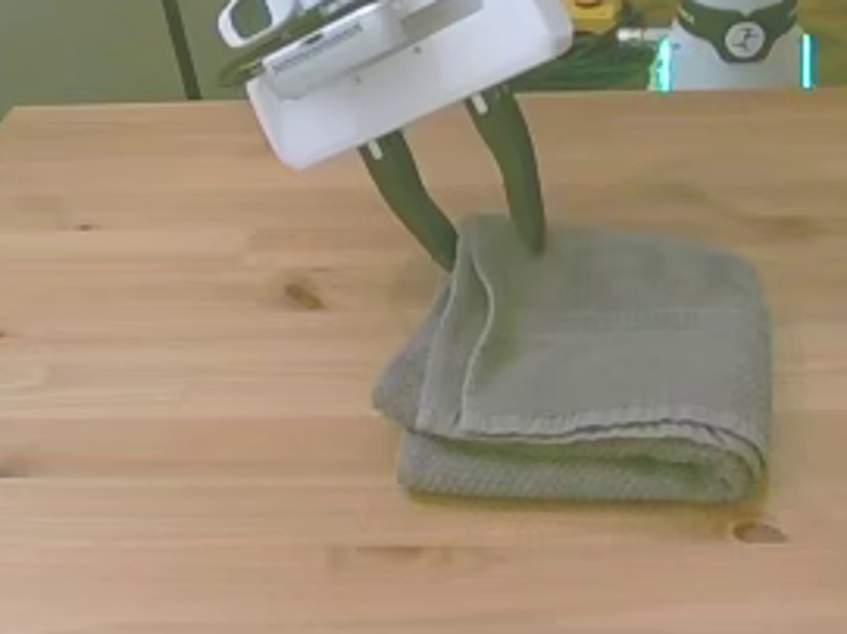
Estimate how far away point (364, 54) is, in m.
0.695
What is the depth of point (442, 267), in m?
0.729
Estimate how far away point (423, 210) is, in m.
0.728
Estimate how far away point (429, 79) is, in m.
0.682
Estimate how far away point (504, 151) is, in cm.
68.8
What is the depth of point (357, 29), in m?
0.689
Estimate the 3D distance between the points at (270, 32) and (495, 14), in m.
0.136
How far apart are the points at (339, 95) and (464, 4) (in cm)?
9.9
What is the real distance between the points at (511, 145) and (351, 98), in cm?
9.8
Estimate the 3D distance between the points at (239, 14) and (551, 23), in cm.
18.2
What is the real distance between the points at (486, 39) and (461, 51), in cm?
1.7
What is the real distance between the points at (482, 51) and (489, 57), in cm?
0.5
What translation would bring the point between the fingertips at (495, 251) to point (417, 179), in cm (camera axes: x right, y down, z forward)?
-4.7, -4.2, 0.8
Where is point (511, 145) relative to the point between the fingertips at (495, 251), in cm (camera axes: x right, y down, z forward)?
1.1, -6.1, -3.9
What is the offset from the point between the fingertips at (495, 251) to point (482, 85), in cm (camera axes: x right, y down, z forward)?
-0.5, -9.4, -4.5
